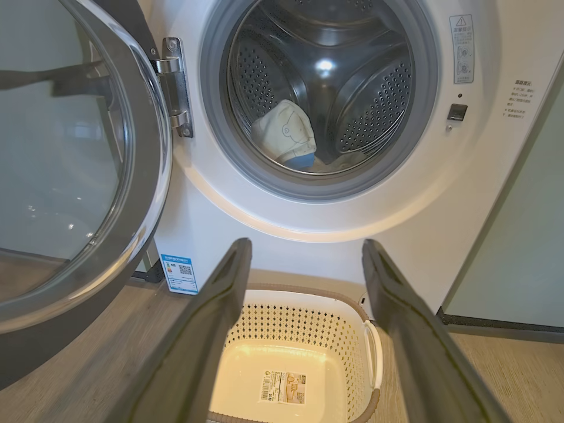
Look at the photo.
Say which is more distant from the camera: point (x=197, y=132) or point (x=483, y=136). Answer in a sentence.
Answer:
When point (x=197, y=132) and point (x=483, y=136) are compared by camera distance, the farther is point (x=197, y=132).
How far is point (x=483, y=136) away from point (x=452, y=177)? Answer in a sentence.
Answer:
The estimated distance from point (x=452, y=177) to point (x=483, y=136) is 7.3cm.
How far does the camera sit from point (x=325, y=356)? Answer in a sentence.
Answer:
From the lens, point (x=325, y=356) is about 59.3cm away.
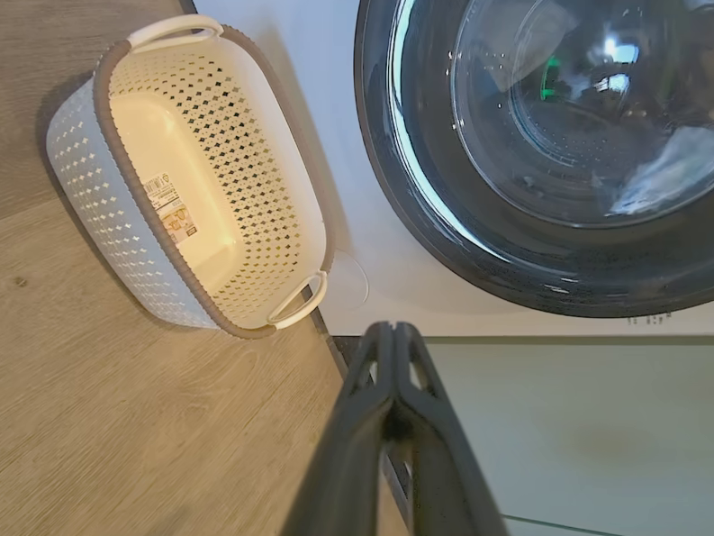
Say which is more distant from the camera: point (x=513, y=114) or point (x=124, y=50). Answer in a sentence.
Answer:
When point (x=513, y=114) and point (x=124, y=50) are compared by camera distance, the farther is point (x=513, y=114).
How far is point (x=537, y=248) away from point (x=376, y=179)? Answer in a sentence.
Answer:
The estimated distance from point (x=376, y=179) to point (x=537, y=248) is 22.2cm.
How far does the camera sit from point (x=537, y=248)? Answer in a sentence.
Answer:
From the lens, point (x=537, y=248) is about 49.7cm away.
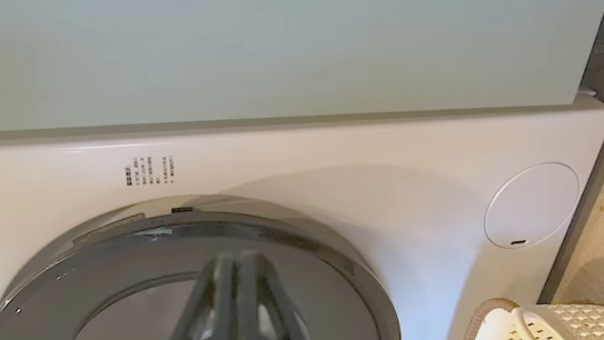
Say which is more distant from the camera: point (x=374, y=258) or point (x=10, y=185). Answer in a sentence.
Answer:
When point (x=374, y=258) and point (x=10, y=185) are compared by camera distance, the farther is point (x=374, y=258).
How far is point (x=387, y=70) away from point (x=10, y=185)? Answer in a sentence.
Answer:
The estimated distance from point (x=10, y=185) to point (x=387, y=70) is 35.9cm.
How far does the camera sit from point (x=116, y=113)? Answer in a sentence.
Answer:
From the lens, point (x=116, y=113) is about 46.8cm away.
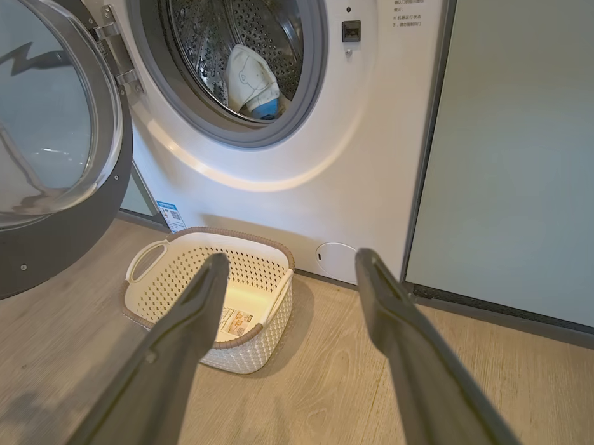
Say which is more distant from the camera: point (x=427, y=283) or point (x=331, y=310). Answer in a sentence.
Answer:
When point (x=427, y=283) and point (x=331, y=310) are compared by camera distance, the farther is point (x=331, y=310).
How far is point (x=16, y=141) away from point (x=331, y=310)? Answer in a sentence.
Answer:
The estimated distance from point (x=331, y=310) to point (x=16, y=141) is 61.0cm.
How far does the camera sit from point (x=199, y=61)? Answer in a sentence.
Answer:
From the lens, point (x=199, y=61) is about 61.4cm away.
